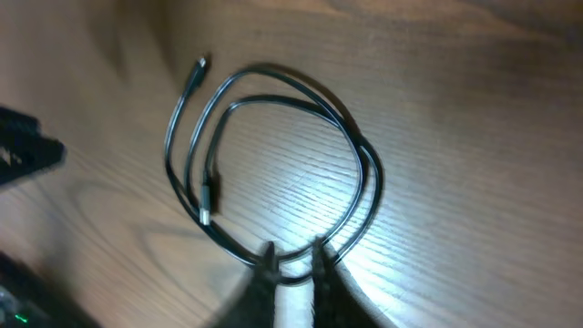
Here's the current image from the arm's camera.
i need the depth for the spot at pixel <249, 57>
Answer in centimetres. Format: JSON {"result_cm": 20.7}
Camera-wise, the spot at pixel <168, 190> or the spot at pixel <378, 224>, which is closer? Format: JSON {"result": "spot at pixel <378, 224>"}
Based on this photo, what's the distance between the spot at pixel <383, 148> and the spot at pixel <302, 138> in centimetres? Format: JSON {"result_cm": 5.3}
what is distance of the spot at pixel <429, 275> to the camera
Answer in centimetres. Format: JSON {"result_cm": 17.7}
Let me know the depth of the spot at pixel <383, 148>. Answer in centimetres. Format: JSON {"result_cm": 17.7}
